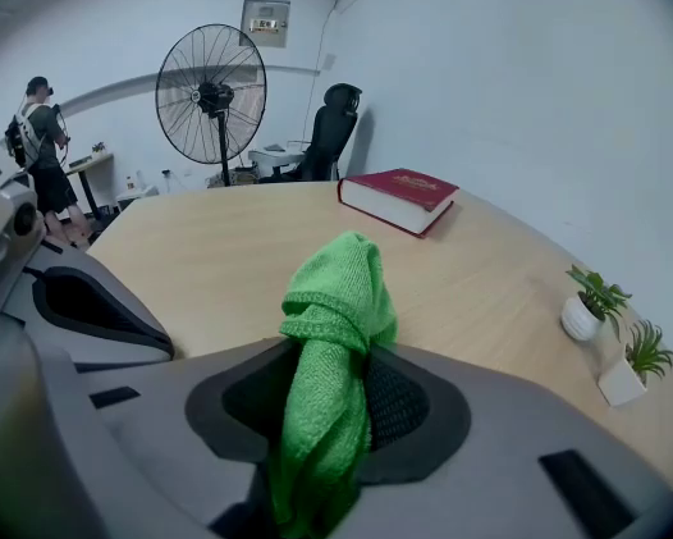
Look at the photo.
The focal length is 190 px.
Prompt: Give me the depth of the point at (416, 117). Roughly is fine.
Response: roughly 80 centimeters

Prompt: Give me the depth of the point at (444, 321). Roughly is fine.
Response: roughly 17 centimeters

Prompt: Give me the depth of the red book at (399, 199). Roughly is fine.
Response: roughly 28 centimeters

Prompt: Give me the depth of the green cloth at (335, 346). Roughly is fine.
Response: roughly 8 centimeters

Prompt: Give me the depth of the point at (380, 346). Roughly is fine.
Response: roughly 9 centimeters

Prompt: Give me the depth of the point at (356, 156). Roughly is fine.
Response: roughly 137 centimeters

